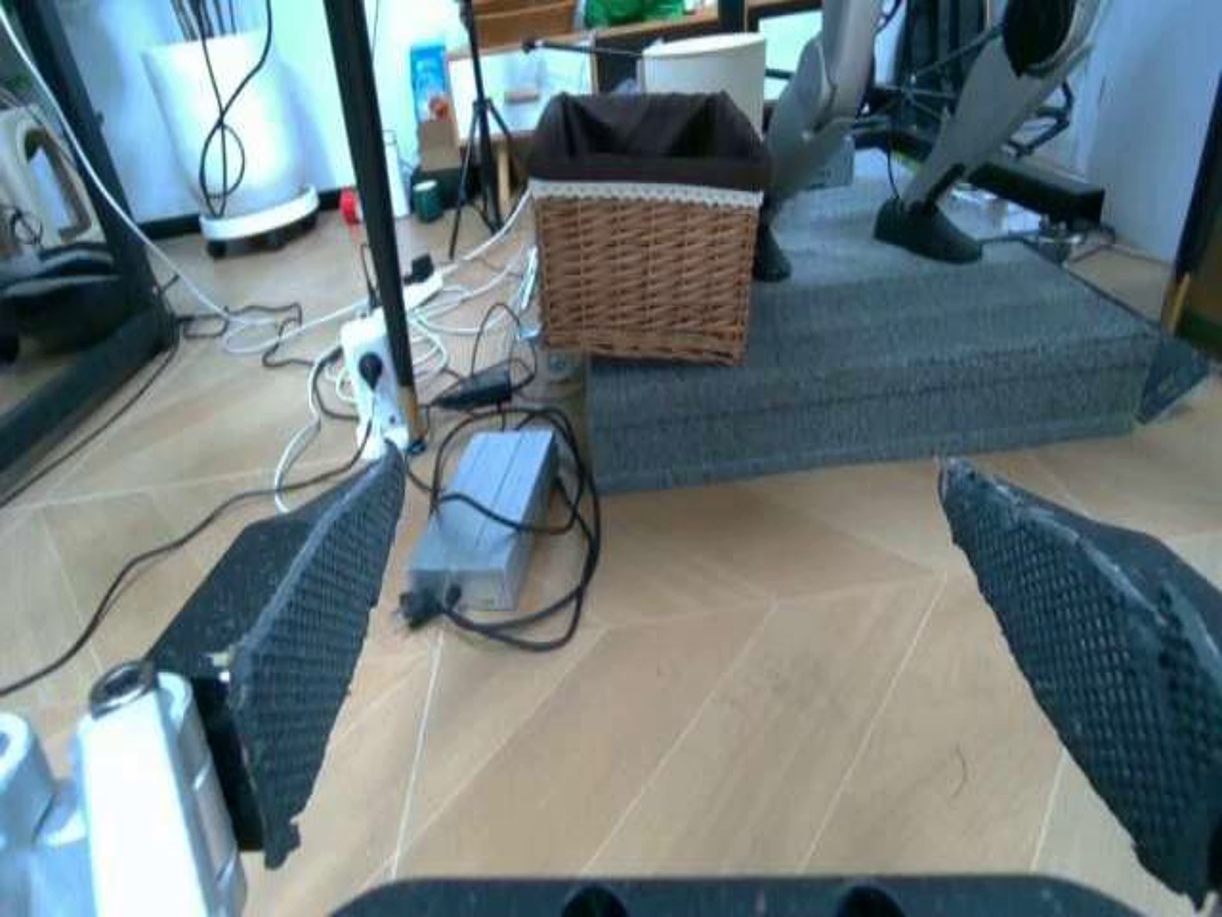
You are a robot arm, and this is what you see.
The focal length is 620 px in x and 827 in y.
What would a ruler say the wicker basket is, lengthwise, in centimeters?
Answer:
28.3 centimeters.
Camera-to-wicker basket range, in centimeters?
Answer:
83.2 centimeters.
